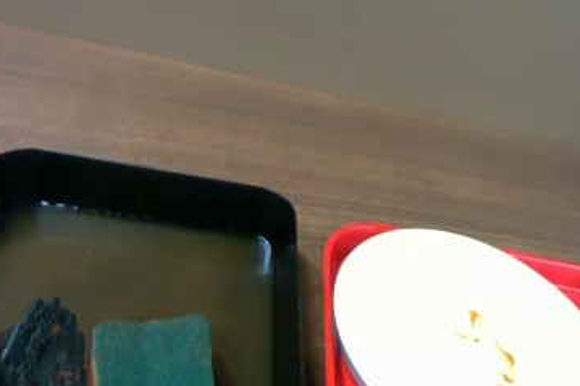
Input: Horizontally in the image, which side of the green sponge is the gripper on?
Output: Right
Input: In the photo, is the black tray at pixel (67, 197) further right or further left than the pale plate at pixel (422, 276)?
Output: Left
Input: Does the green sponge lie farther from the camera than the black tray at pixel (67, 197), or closer to it?
Output: Closer
